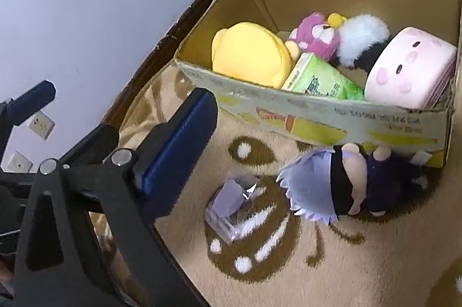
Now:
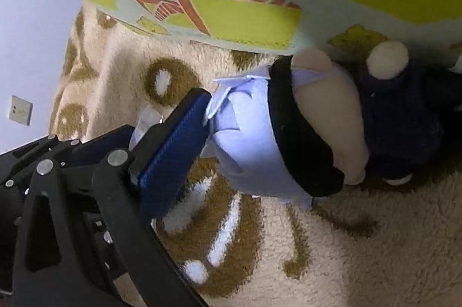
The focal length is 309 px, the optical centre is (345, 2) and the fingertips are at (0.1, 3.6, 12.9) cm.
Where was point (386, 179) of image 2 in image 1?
[372, 211]
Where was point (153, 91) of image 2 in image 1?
[235, 155]
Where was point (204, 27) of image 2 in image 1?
[290, 128]
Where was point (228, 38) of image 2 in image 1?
[299, 135]
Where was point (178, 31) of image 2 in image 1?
[268, 125]
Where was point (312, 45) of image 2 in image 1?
[352, 143]
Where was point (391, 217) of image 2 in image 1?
[372, 234]
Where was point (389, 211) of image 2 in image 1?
[371, 231]
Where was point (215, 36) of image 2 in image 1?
[292, 133]
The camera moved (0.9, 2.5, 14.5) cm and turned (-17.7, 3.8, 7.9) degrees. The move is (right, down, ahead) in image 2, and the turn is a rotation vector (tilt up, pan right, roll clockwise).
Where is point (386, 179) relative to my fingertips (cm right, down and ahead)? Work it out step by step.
Same point in image 1: (372, 211)
Lens distortion: too large to triangulate
Depth ~ 11.0 cm
Right of the camera ~ 1.7 cm
Down from the camera ~ 7.2 cm
From the fingertips = (right, down, depth) - fingertips = (1.7, 7.2, 11.0) - (0.1, 3.6, 12.9) = (1.6, 3.6, -1.9) cm
Between the fingers? no
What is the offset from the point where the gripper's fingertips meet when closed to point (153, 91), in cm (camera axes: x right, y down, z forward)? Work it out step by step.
Same point in image 1: (235, 155)
Lens distortion: too large to triangulate
Depth ~ 17.3 cm
Right of the camera ~ -13.0 cm
Down from the camera ~ 6.0 cm
From the fingertips = (right, down, depth) - fingertips = (-13.0, 6.0, 17.3) - (0.1, 3.6, 12.9) = (-13.1, 2.4, 4.4) cm
Between the fingers? no
